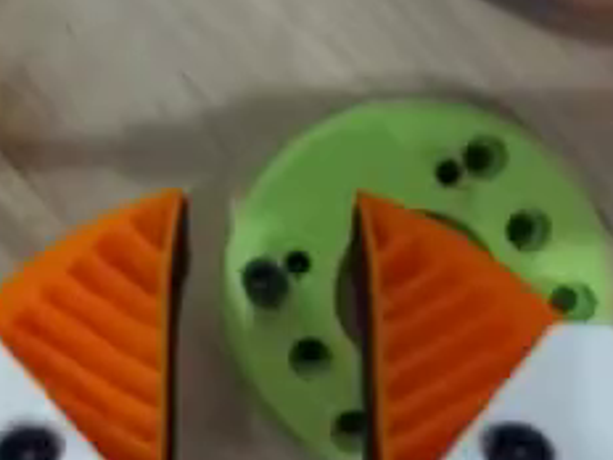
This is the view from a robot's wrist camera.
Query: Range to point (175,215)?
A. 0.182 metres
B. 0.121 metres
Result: A. 0.182 metres
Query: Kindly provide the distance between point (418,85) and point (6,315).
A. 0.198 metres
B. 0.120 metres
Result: B. 0.120 metres
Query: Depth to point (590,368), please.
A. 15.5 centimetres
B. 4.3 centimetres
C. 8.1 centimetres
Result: A. 15.5 centimetres
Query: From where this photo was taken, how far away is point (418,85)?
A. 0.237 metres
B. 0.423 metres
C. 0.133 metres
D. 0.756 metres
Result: A. 0.237 metres
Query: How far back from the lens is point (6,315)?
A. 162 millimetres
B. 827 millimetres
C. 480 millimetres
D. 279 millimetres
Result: A. 162 millimetres
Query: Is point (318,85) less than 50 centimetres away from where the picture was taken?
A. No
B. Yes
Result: B. Yes
